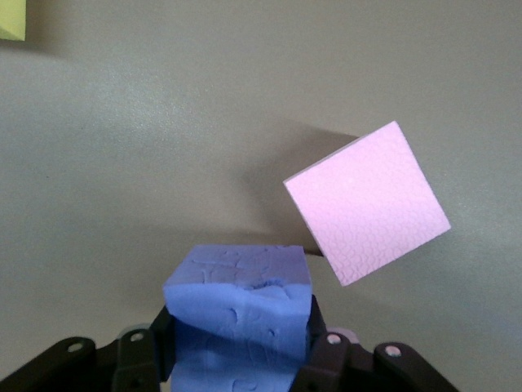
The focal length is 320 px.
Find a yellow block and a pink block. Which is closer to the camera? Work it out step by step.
Yellow block: pixel (13, 20), depth ≈ 20.4 cm
Pink block: pixel (369, 206), depth ≈ 15.1 cm
Compare the depths: 15.1 < 20.4
Closer: pink block
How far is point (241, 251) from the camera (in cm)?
15.9
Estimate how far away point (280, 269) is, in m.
0.14
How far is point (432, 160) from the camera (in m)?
0.21
